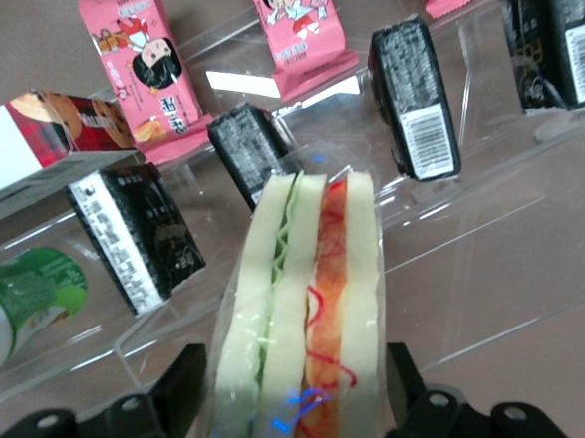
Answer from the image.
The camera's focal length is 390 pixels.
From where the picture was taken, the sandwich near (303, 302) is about 5.2 inches away.
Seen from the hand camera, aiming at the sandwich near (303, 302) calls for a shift up.
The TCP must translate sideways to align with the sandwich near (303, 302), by 0.1 inches to the right.
